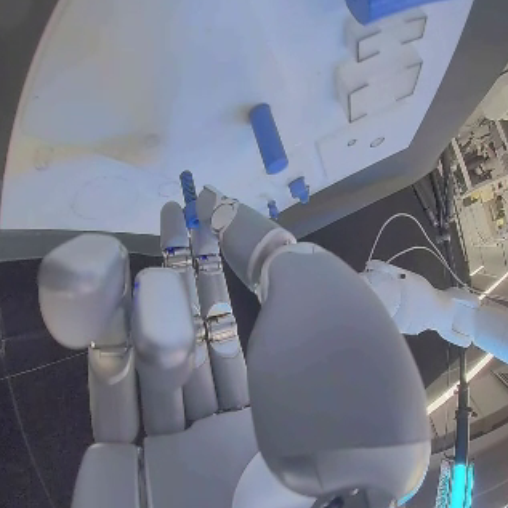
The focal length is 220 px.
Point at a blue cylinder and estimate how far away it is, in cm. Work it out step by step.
Pixel: (271, 153)
Endpoints: (257, 107), (279, 172)
Apparent size = √((279 − 257)² + (172 − 107)²) = 69 px
Real size ≈ 4.3 cm
Distance from the camera = focal length × real size / apparent size = 220 × 4.3 / 69 = 13.7 cm
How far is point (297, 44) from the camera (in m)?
0.100
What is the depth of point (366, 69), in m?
0.111
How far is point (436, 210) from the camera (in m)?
0.617
